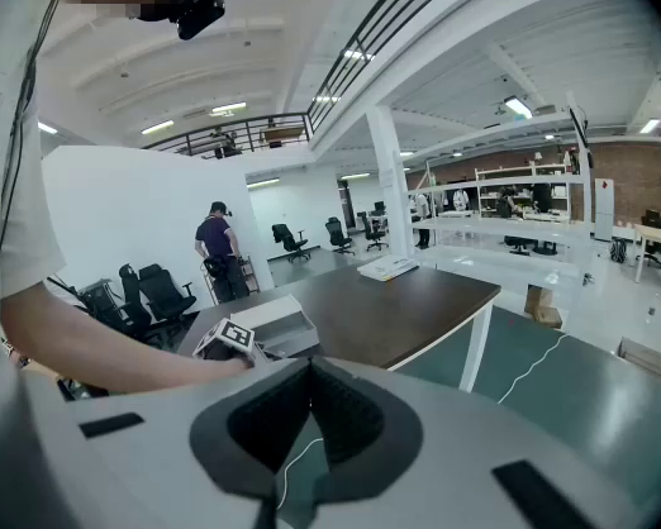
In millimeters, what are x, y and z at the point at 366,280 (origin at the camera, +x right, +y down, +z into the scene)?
(182, 79, 957)

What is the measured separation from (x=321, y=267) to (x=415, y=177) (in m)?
3.91

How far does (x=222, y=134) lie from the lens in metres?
3.50

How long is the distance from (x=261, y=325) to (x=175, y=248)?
2.70 m

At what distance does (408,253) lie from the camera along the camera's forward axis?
2665mm

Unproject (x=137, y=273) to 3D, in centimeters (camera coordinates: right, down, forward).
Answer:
(-285.6, 13.7, 203.5)

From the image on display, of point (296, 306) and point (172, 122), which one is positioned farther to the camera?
point (172, 122)

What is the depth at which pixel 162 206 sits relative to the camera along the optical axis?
6.919 ft

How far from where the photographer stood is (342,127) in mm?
3018

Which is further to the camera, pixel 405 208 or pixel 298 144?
pixel 298 144

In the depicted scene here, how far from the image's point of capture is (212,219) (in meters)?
1.91

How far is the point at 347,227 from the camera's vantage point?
6.14 m

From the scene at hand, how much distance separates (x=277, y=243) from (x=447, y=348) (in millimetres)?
4741

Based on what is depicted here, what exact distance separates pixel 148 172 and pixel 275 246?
138.32 inches

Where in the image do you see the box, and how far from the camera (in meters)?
[276,322], 0.602 meters

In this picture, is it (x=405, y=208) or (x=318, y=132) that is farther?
(x=318, y=132)

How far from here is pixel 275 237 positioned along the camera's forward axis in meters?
4.95

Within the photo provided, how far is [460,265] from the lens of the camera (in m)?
1.99
